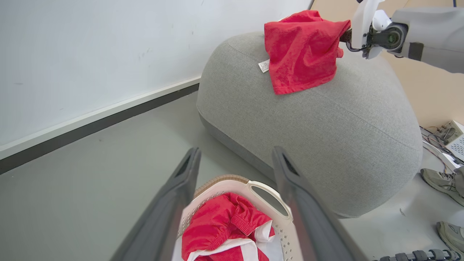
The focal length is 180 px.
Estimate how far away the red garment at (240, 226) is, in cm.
34.9
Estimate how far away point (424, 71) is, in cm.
111.2
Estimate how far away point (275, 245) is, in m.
0.37
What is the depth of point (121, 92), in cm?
52.5
